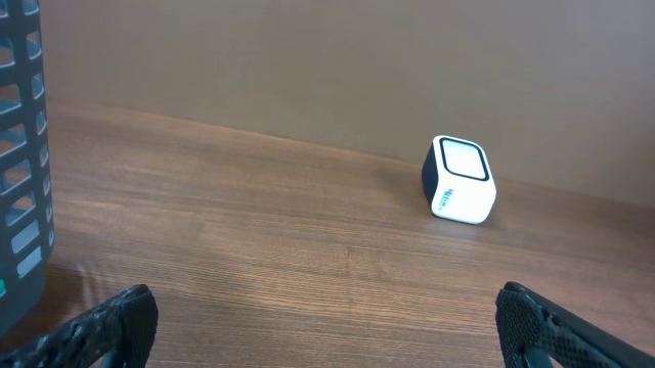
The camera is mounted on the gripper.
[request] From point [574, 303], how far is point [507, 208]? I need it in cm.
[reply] Just about 20.7 centimetres.
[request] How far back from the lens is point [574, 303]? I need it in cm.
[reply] About 39.2 centimetres.
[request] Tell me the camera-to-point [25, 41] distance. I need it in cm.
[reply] The depth is 18.5 centimetres.
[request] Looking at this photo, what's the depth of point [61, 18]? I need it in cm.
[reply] The depth is 50.9 centimetres.
